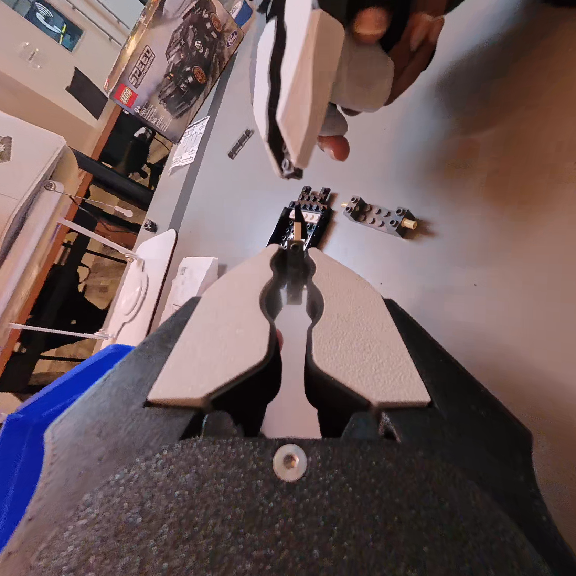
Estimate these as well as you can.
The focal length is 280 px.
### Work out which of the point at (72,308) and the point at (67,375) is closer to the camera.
The point at (67,375)

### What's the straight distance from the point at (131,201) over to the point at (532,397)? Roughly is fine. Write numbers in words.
Eighty-six centimetres

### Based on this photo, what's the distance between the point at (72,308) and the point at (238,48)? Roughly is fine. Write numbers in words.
One hundred eighty-seven centimetres

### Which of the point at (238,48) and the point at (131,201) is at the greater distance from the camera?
The point at (131,201)

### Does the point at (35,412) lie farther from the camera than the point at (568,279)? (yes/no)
Yes

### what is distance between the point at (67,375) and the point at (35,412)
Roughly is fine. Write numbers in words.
Fifteen centimetres

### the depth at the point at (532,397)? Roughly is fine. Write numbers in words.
Twelve centimetres

